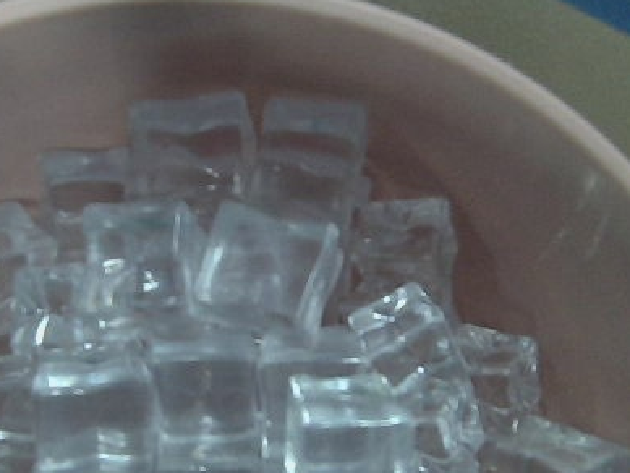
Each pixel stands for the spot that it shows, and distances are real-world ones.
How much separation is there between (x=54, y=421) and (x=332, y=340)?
0.06 m

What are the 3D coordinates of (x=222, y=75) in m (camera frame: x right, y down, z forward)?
(-0.017, -0.030, 0.139)

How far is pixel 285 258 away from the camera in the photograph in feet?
0.49

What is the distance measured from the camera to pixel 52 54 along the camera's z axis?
11.8 cm

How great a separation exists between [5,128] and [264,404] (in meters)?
0.07

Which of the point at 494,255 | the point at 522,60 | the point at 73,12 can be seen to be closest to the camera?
the point at 73,12

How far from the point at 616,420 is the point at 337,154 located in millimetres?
80

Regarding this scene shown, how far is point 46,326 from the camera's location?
0.491 ft

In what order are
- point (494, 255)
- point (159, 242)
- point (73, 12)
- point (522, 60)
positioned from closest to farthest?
point (73, 12), point (159, 242), point (494, 255), point (522, 60)

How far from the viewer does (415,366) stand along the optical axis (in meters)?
0.16

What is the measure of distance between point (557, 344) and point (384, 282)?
0.130ft

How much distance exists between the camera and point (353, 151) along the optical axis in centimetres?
15.2

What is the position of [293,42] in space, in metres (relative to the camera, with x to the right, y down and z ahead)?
(-0.004, -0.031, 0.124)

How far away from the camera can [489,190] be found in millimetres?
151

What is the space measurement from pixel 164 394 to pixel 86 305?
24 millimetres

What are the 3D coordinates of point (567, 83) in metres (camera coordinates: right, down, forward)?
(0.071, -0.043, 0.222)

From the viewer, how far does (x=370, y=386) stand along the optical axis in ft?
0.51

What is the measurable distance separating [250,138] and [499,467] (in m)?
0.09

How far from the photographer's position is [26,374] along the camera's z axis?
149mm

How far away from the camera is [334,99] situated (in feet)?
0.47

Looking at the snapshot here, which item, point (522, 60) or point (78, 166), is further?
point (522, 60)

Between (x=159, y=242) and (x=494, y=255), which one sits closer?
(x=159, y=242)

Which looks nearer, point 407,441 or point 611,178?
point 611,178
